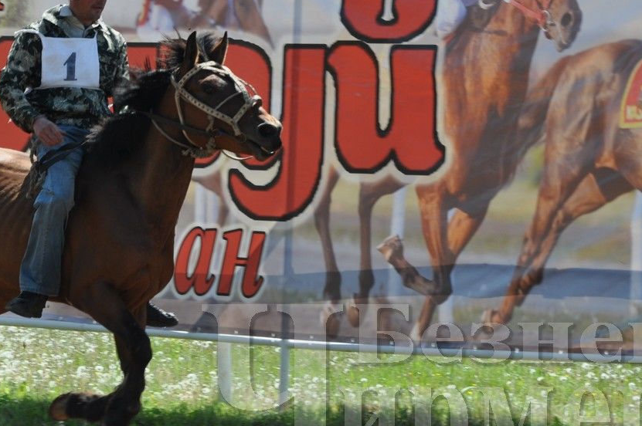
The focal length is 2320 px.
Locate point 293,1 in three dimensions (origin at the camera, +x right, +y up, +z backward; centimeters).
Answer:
(-19, 149, -1628)

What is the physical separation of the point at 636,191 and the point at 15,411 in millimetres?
4602

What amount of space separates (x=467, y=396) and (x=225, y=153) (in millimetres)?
2739

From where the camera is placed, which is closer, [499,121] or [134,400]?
[134,400]

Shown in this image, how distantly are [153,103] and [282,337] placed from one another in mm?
3245

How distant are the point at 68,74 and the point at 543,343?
11.5ft

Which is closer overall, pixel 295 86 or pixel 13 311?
pixel 13 311

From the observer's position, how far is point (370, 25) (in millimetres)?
15847

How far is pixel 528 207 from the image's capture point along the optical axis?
49.2ft

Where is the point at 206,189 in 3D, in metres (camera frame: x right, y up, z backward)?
(-0.83, 0.17, -16.83)

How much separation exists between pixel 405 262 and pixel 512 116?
129 centimetres

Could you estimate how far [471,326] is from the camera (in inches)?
595

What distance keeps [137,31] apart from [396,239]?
9.54 feet

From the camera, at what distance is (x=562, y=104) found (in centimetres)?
1490

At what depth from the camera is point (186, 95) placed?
12.7 m

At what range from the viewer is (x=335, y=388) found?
1658cm

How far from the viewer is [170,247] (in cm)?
1319

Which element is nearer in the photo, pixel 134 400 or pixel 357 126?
pixel 134 400

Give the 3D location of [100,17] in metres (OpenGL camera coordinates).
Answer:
(-1.40, 1.24, -14.65)

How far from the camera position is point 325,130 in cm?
1604

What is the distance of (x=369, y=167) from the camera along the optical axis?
15.8 metres
